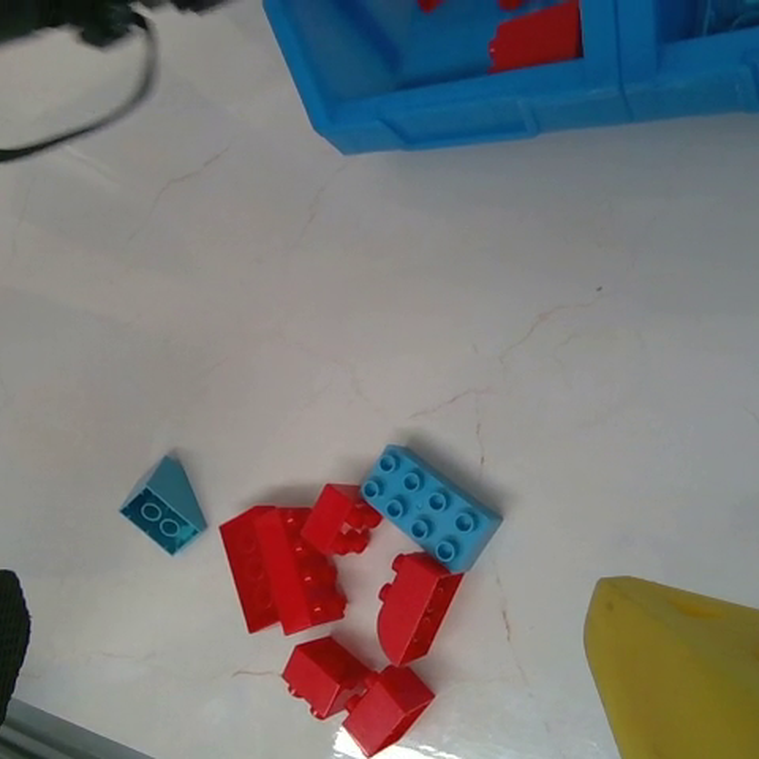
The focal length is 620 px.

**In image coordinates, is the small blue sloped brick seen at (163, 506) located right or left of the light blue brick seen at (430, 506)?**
left

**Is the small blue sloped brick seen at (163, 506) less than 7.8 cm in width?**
Yep

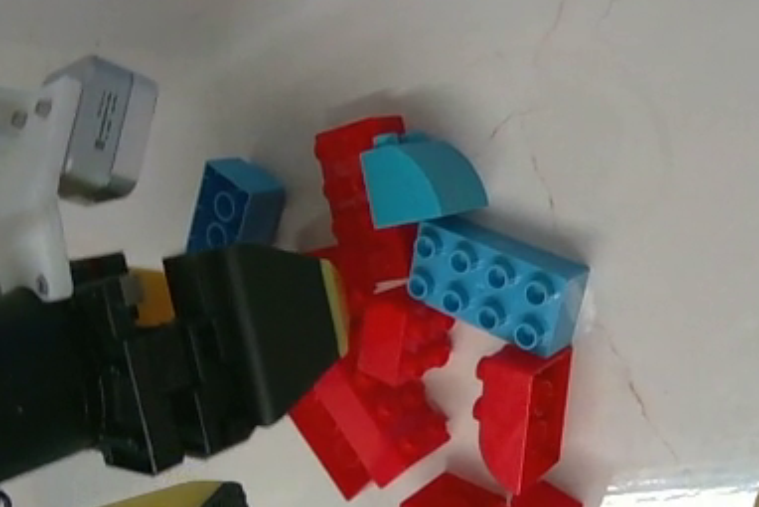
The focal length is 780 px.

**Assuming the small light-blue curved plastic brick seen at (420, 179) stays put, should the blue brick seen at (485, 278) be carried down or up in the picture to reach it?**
up

